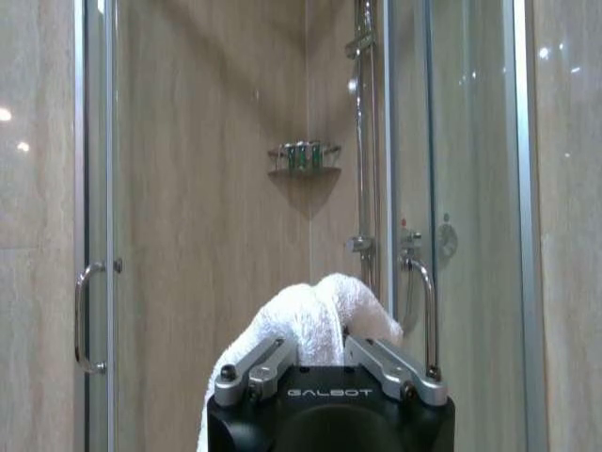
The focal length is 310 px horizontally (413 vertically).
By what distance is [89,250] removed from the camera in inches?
33.80

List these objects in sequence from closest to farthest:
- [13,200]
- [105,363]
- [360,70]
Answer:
[105,363] < [13,200] < [360,70]

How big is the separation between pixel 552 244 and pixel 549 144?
0.502ft

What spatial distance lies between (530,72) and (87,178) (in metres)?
1.111

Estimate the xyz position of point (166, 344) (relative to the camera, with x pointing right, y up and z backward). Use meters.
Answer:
(-0.458, -0.284, -0.990)

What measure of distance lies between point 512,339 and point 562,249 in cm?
17.6

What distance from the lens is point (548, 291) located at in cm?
63.2

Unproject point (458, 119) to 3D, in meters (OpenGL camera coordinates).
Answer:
(0.392, 0.210, -0.788)

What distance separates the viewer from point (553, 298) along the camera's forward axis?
0.629m

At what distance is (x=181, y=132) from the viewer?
1.046 meters

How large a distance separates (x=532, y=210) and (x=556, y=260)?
0.305ft

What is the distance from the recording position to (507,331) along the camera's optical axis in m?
0.691

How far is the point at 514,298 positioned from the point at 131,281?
3.407 ft

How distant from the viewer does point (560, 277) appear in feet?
2.039

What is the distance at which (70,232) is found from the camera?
860mm

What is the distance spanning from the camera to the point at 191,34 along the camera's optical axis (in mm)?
1072

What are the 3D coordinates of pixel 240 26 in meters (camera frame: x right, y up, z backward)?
(-0.256, 0.584, -1.183)

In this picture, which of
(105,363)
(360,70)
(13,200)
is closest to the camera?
(105,363)

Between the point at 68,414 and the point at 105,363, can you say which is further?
the point at 68,414

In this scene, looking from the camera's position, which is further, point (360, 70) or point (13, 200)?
point (360, 70)

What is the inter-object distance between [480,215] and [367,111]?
456 millimetres

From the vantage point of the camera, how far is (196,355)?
1.036 metres

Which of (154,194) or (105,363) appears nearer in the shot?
(105,363)
